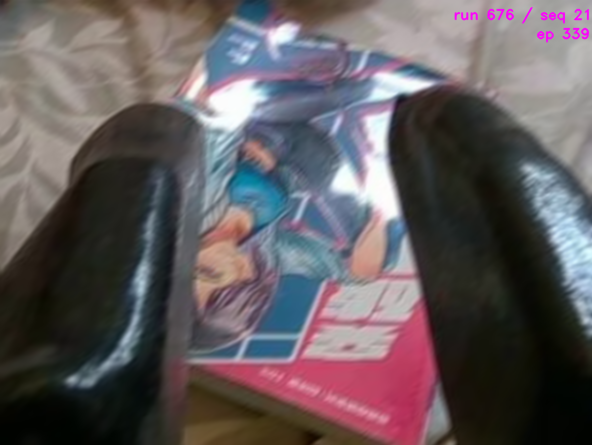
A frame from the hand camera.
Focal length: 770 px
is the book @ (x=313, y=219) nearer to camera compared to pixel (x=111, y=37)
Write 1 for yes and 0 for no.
1

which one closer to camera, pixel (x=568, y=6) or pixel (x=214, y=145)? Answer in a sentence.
The nearer one is pixel (x=214, y=145).

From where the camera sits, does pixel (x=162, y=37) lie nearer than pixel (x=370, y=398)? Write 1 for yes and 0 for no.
0

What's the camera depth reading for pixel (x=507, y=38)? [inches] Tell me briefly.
About 17 inches.

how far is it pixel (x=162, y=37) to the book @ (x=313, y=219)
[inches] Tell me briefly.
~6 inches

